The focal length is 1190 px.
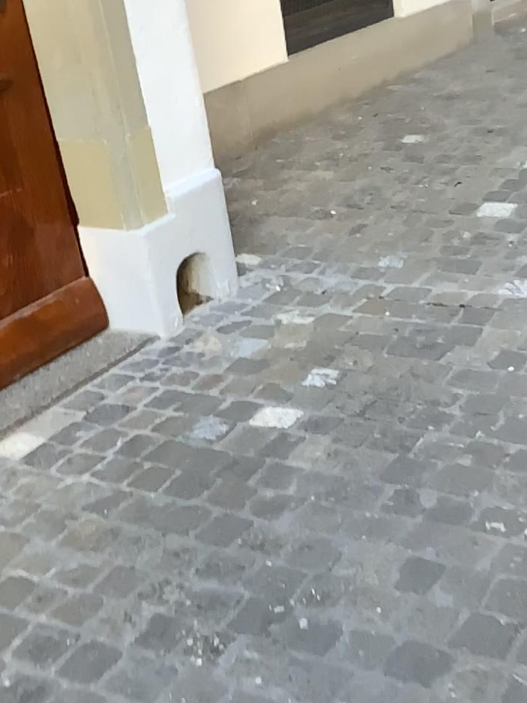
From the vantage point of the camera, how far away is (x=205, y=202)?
10.7ft

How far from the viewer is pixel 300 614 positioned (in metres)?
2.05

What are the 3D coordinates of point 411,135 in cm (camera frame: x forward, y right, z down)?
(450, 56, -80)

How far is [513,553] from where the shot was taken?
212 cm

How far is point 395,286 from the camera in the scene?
330cm

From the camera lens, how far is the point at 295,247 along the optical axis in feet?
12.1

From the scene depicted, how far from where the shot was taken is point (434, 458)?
245 centimetres

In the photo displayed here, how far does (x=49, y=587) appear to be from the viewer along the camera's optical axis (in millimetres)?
2230

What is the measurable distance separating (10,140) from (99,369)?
60 cm

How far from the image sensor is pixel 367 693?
184cm

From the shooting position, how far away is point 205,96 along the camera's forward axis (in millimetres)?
4569

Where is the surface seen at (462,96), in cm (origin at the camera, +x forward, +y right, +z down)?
(487, 80, -102)

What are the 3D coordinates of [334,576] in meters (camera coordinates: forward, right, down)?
(2.14, 0.13, 0.41)
